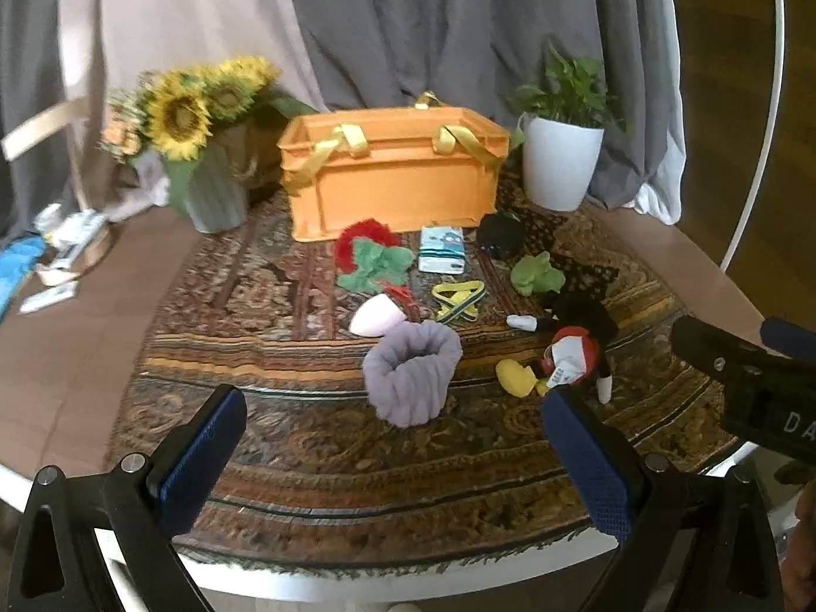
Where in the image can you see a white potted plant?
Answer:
(560, 160)
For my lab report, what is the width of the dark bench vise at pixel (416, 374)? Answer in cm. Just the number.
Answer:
No dark bench vise visible.
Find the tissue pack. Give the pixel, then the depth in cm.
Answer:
(441, 250), 41.5 cm
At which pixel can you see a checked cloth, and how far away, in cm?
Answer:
Checked cloth not found.
